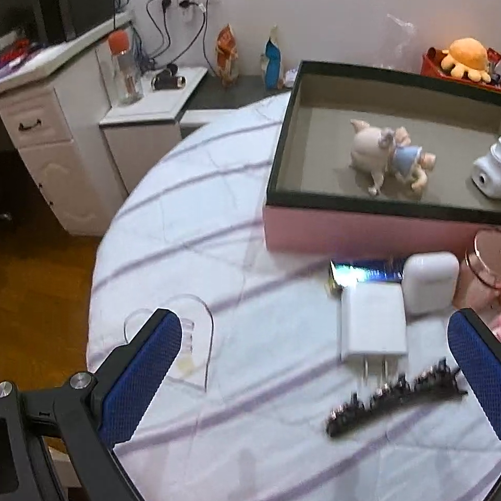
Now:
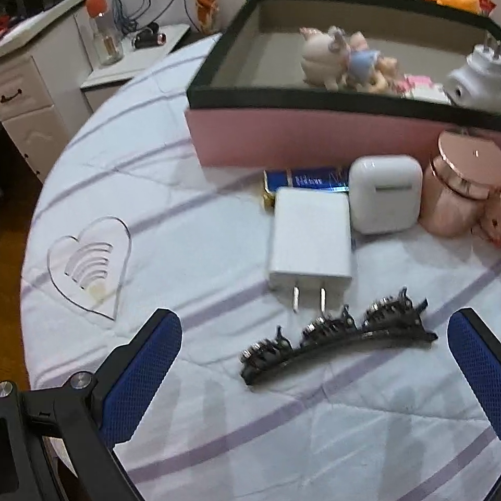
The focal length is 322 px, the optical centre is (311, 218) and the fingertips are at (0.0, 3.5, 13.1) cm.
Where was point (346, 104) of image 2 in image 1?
[402, 210]
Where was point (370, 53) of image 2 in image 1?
[413, 149]
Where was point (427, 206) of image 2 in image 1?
[460, 291]
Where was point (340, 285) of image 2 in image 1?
[397, 357]
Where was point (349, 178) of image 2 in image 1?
[402, 272]
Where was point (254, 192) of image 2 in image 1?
[320, 279]
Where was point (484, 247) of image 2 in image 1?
out of view
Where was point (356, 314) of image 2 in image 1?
[409, 379]
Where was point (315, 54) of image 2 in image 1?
[365, 148]
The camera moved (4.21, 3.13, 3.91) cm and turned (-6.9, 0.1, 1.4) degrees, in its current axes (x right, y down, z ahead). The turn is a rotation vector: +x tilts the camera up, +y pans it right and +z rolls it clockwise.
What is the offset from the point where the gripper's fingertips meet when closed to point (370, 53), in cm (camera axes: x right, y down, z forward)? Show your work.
Match in image 1: (413, 149)
Lens distortion: too large to triangulate
Depth by eye ≈ 22.1 cm
Right of the camera ≈ 4.5 cm
Down from the camera ≈ -12.7 cm
From the fingertips = (right, down, depth) - fingertips = (4.5, -12.7, 22.1) - (0.0, 3.5, 13.1) = (4.5, -16.2, 9.0) cm
Would the fingertips close on that exact spot? no
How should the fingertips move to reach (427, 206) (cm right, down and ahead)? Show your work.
Match in image 1: (460, 291)
Lens distortion: too large to triangulate
Depth by eye ≈ 17.8 cm
Right of the camera ≈ 6.7 cm
Down from the camera ≈ -0.7 cm
From the fingertips = (right, down, depth) - fingertips = (6.7, -0.7, 17.8) - (0.0, 3.5, 13.1) = (6.7, -4.2, 4.7) cm
Would the fingertips close on that exact spot? no
